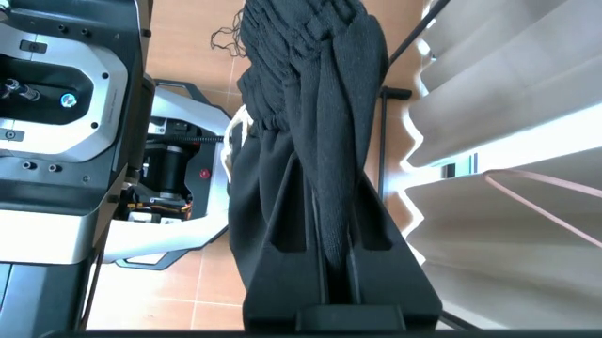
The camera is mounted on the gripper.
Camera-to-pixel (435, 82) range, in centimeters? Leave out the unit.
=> 113.7
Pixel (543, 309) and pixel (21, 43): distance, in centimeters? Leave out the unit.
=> 98.7
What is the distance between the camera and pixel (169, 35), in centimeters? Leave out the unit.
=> 120.4
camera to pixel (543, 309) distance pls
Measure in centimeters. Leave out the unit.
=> 63.3
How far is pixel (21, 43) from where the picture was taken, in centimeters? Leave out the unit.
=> 33.5
